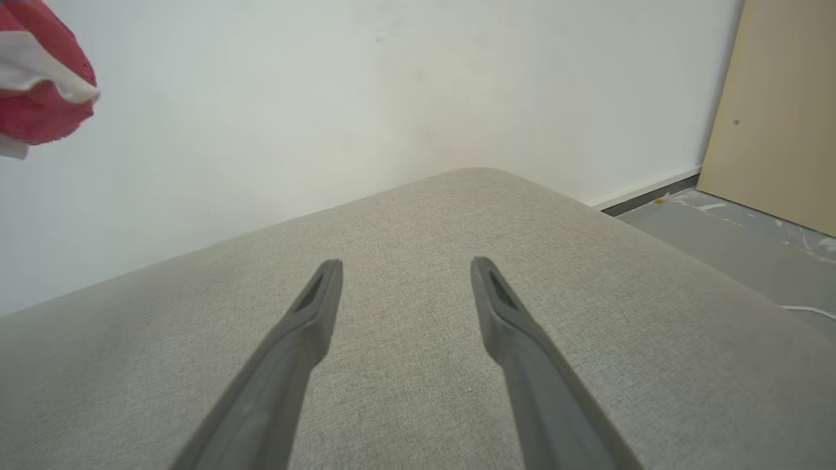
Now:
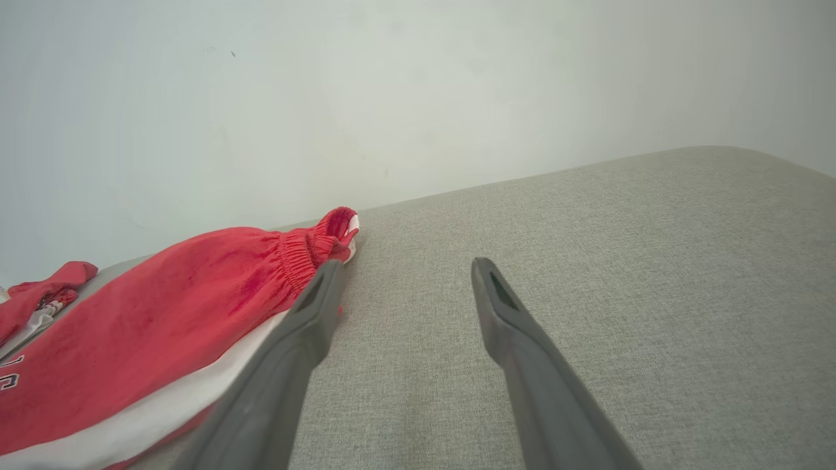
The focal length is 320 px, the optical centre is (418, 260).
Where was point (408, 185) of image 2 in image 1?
[226, 223]
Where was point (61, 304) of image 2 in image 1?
out of view
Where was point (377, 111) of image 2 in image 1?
[175, 153]
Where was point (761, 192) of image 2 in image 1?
[476, 204]
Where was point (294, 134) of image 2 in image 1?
[76, 182]
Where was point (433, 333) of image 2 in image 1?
[195, 367]
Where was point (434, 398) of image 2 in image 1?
[184, 426]
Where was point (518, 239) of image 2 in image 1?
[294, 267]
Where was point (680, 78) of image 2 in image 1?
[446, 116]
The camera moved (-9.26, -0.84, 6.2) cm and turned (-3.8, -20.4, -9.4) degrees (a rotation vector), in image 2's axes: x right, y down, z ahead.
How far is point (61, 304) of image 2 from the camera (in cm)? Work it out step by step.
In image 1: out of view, so can't triangulate
Depth ≈ 41.2 cm
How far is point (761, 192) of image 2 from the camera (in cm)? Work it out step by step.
In image 1: (476, 204)
Lens distortion: too large to triangulate
Depth ≈ 27.0 cm
